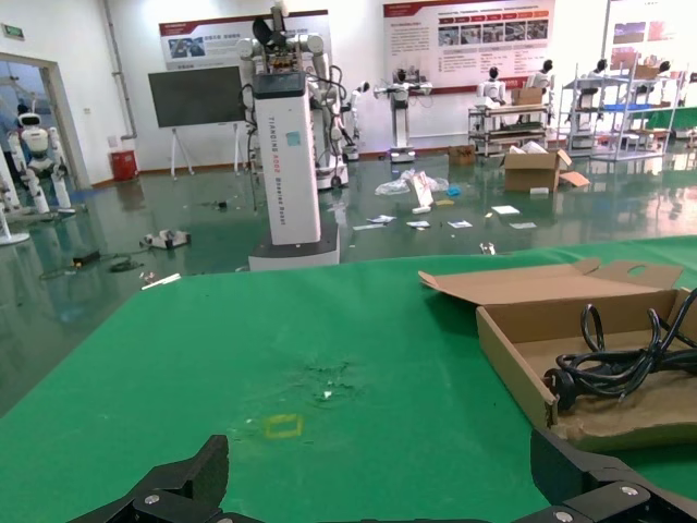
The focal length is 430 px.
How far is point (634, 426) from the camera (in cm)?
35.1
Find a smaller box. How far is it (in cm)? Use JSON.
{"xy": [528, 95], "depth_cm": 552.3}
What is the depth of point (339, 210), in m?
4.130
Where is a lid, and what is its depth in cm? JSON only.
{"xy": [582, 278], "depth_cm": 64.8}
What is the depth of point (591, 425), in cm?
39.2
